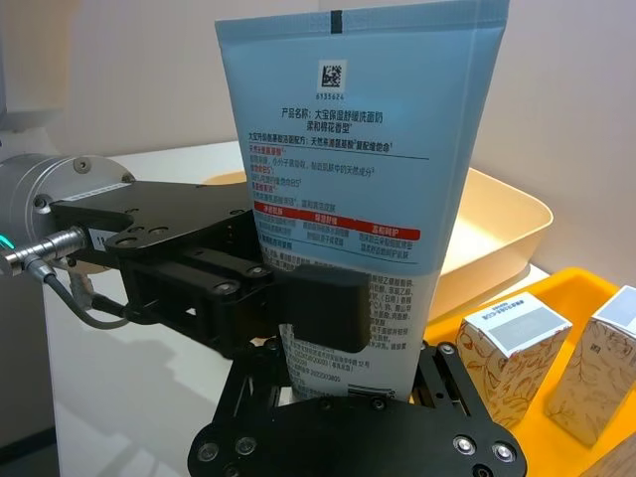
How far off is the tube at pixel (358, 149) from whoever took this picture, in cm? Its depth is about 8.9 cm.
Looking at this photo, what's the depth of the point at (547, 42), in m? The point at (547, 42) sits about 0.406 m away.
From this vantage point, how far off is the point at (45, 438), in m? 0.922 m or so.
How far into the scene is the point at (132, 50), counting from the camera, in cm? Around 61.7 cm.
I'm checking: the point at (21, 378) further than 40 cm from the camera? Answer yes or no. yes
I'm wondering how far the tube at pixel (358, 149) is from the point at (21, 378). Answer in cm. I get 100.7 cm.
